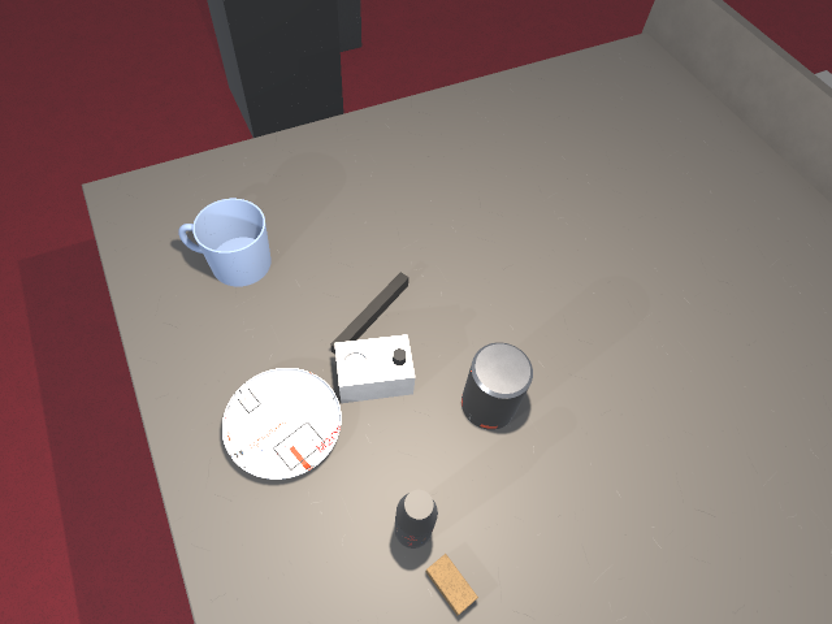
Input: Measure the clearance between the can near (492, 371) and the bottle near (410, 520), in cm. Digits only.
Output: 13.0
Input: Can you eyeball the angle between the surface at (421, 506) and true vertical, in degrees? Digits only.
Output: 90
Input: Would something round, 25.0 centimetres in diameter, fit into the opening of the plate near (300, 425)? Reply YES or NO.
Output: NO.
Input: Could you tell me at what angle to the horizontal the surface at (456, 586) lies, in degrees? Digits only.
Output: 0
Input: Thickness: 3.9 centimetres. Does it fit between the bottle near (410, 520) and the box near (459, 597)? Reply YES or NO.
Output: NO.
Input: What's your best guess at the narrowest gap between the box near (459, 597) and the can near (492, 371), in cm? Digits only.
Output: 16.4
